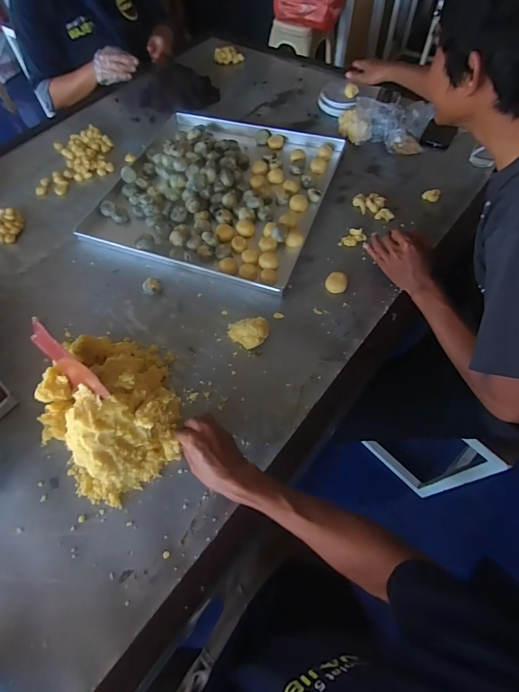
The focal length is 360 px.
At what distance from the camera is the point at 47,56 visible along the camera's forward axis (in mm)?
1069

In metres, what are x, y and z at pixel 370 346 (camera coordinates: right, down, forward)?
(0.201, -0.001, 0.665)

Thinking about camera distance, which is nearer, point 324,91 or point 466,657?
point 324,91

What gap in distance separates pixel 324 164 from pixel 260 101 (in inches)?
15.00

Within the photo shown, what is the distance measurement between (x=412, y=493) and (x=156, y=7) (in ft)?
6.478

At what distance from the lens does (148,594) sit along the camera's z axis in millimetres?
491

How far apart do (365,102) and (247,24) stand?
171.2 cm

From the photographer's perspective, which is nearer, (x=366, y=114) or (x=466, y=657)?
(x=366, y=114)

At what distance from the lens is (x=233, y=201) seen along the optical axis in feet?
2.696

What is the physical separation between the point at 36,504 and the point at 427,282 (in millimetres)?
738

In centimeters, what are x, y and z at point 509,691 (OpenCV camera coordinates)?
(71.1, 98.3, 109.1)

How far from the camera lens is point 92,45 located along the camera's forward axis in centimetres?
109.7

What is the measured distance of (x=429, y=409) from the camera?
1.228m

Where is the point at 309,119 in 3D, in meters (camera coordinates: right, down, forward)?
(0.143, -0.660, 1.024)

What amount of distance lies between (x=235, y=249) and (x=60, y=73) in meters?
0.954

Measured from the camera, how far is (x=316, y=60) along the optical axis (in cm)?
200.6

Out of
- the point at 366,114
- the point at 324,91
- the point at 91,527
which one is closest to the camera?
the point at 91,527

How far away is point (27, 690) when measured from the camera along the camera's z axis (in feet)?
1.468

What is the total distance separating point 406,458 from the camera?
128.0 cm

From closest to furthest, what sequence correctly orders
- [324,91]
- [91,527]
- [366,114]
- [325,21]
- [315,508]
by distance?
[315,508]
[91,527]
[366,114]
[324,91]
[325,21]

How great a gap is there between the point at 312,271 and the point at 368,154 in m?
0.424

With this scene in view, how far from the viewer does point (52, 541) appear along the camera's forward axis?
0.526m

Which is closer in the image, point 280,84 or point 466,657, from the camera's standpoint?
point 280,84
